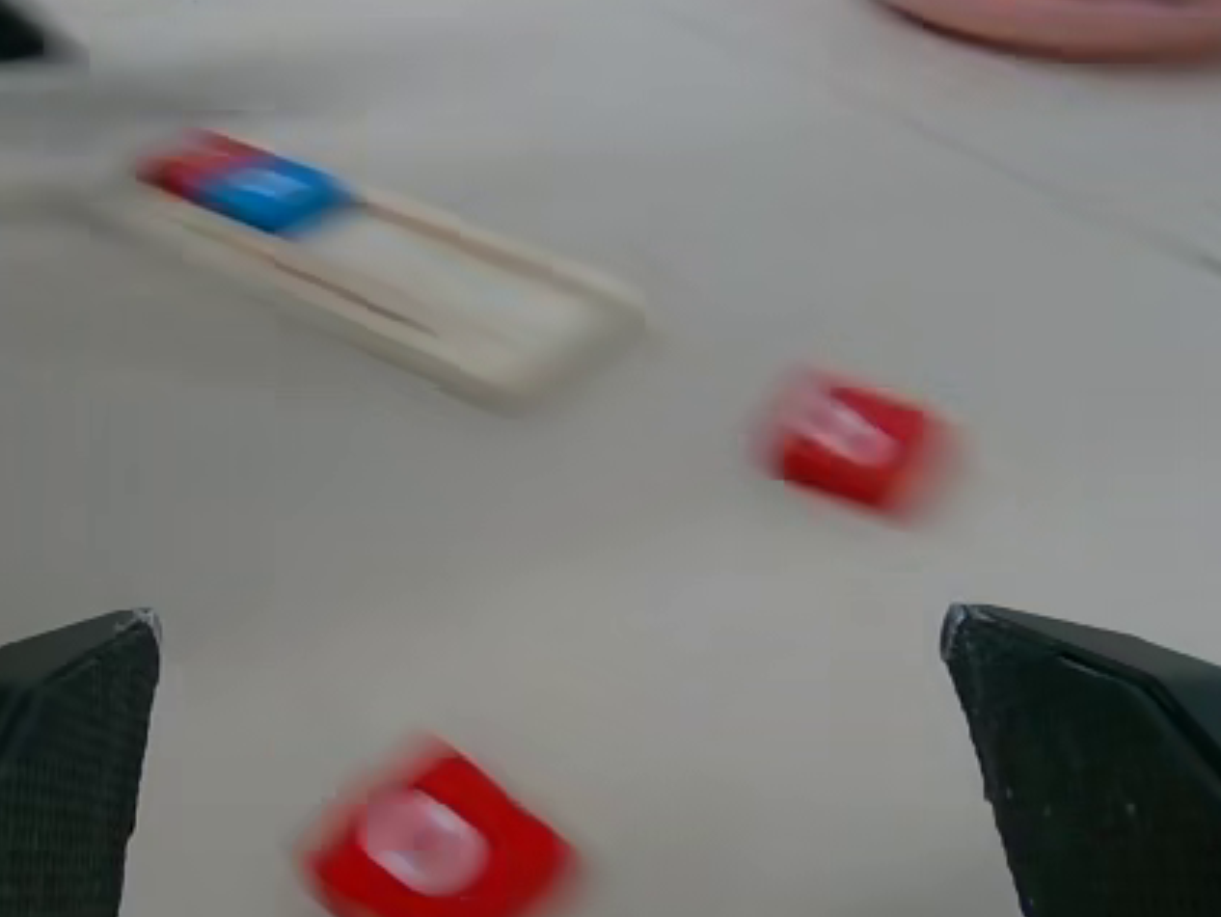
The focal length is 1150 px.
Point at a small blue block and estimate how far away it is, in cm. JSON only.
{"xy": [276, 195], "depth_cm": 32.7}
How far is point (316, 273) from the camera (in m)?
0.304
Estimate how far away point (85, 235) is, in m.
0.327
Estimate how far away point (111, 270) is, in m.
0.311
